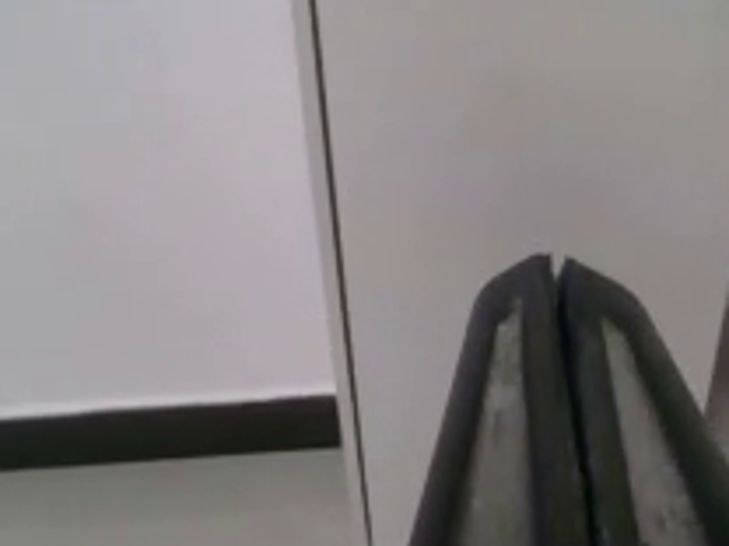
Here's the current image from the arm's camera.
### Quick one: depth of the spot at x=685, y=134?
The spot at x=685, y=134 appears at a camera distance of 21.7 inches.

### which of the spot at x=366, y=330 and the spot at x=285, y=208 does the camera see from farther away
Of the spot at x=366, y=330 and the spot at x=285, y=208, the one with the larger depth is the spot at x=285, y=208.

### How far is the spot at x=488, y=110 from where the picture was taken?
In camera coordinates, the spot at x=488, y=110 has a depth of 20.9 inches.

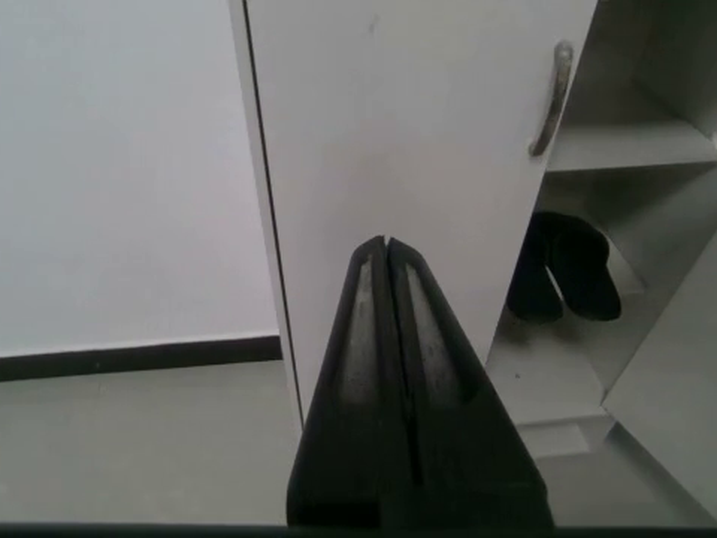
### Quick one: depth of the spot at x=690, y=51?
The spot at x=690, y=51 appears at a camera distance of 19.8 inches.

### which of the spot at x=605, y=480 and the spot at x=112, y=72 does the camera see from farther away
Of the spot at x=605, y=480 and the spot at x=112, y=72, the one with the larger depth is the spot at x=605, y=480.

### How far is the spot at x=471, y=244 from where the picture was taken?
In camera coordinates, the spot at x=471, y=244 has a depth of 16.4 inches.

